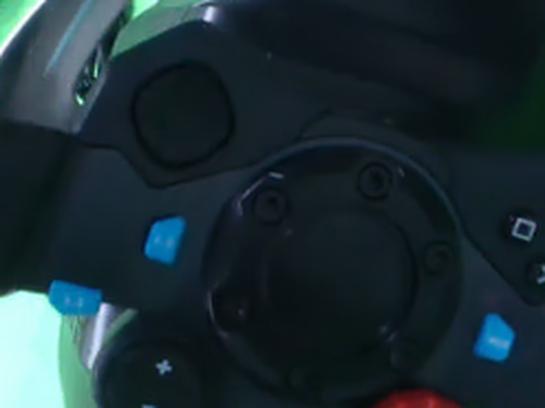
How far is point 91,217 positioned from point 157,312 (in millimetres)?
31

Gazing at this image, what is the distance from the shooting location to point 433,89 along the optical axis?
12.91 inches

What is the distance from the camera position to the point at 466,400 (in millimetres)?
277

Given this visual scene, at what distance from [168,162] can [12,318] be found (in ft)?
1.10

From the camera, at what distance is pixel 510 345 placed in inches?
10.79

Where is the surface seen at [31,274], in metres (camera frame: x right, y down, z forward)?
(-0.060, 0.017, 0.243)

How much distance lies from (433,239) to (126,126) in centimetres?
8.7

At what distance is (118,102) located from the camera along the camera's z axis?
0.25 metres

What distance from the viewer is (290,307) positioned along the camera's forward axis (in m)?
0.27

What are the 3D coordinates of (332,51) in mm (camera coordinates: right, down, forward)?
(18, -48, 317)

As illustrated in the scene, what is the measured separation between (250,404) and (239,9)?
0.12 m

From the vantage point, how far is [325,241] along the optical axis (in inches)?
10.44

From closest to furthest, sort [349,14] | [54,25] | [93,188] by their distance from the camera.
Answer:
[93,188]
[54,25]
[349,14]

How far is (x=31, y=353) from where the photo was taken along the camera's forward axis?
54.7cm

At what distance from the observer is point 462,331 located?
0.904ft

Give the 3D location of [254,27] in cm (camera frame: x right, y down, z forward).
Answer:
(-0.6, -5.4, 31.1)

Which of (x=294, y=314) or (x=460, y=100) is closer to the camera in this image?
(x=294, y=314)

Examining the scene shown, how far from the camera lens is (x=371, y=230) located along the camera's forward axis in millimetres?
267

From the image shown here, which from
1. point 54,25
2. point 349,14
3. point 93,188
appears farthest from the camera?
point 349,14

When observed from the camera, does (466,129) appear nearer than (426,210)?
No

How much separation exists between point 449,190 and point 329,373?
0.06 m

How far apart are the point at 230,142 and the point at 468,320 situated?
0.08m

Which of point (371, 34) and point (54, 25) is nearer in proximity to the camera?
point (54, 25)
